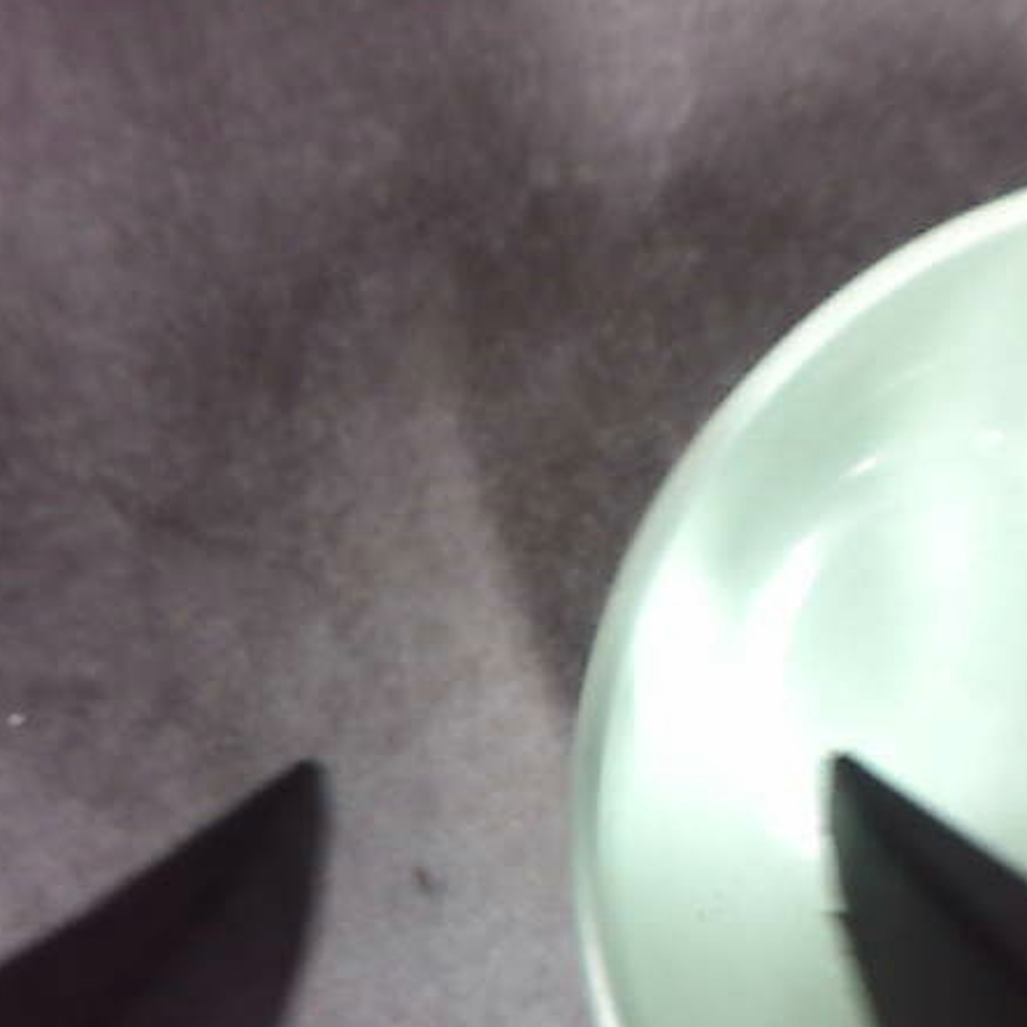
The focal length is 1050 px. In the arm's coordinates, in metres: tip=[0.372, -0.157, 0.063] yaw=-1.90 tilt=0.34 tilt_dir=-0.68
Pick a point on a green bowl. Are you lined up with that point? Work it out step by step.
Green bowl: pixel (974, 544)
Spot straight below the gripper: (585, 787)
Gap right in the picture ≈ 0.062 m
Gap up in the picture ≈ 0.026 m
Picture right, in the arm's axes = (cos(yaw), sin(yaw)) = (cos(-1.90), sin(-1.90)) = (-0.323, -0.946)
Picture up, in the arm's axes = (-sin(yaw), cos(yaw)) = (0.946, -0.323)
Move = gap right × picture right + gap up × picture up = 0.062 × (-0.323, -0.946) + 0.026 × (0.946, -0.323) = (0.005, -0.067) m
New position = tip + move = (0.372, -0.157) + (0.005, -0.067) = (0.377, -0.224) m
Distance to move = √(0.005² + (-0.067)²) = 0.067 m
Lined up (within 0.02 m)? 0.067 ≥ 0.02, so no
